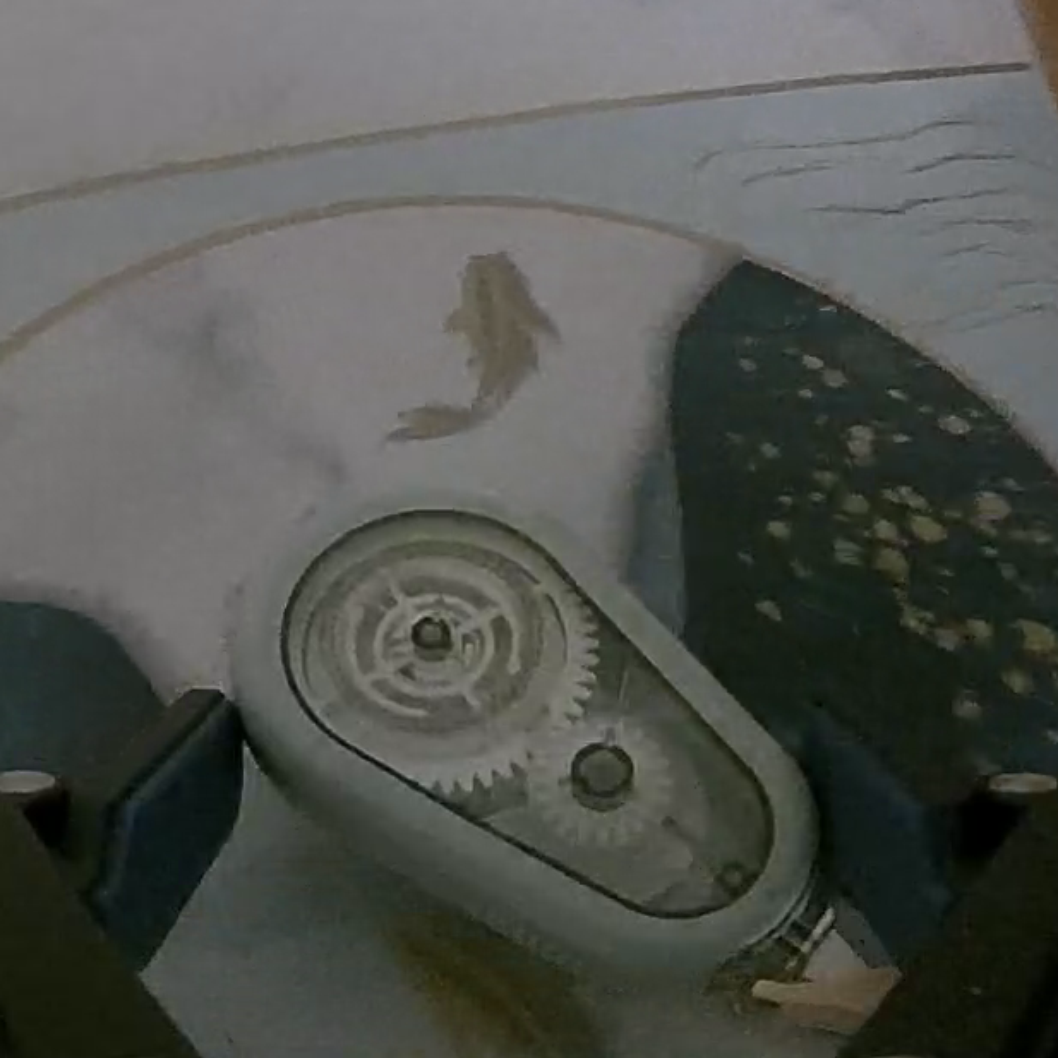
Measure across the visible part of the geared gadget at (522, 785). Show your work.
True size ≈ 3.7 cm
Edge pixels: (441, 894), (649, 617)
Apparent size = √((649 − 441)² + (894 − 617)²) = 346 px
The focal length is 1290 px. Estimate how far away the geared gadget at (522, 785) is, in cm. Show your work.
Depth = focal length × true size / apparent size = 1290 × 3.7 / 346 = 13.8 cm
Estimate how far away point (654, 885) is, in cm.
12.4
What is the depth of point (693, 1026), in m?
0.16
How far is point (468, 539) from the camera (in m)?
0.14
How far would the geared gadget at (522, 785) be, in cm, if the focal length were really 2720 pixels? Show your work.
Depth = focal length × true size / apparent size = 2720 × 3.7 / 346 = 29.1 cm
